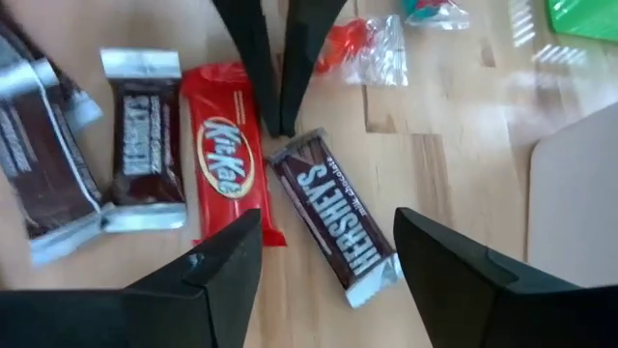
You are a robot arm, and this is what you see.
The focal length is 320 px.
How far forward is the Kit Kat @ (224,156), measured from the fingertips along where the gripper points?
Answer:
Approx. 34 mm.
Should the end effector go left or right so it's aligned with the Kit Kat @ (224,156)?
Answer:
The Kit Kat @ (224,156)? left.
